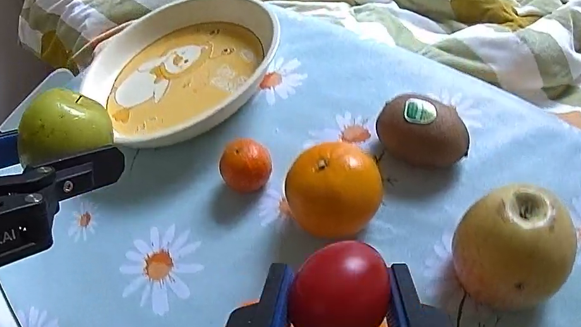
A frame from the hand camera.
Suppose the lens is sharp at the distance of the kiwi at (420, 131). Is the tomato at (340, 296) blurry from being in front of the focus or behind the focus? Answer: in front of the focus
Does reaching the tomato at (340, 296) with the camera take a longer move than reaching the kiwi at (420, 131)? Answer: no
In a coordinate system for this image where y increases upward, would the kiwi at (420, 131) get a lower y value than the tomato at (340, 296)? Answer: no
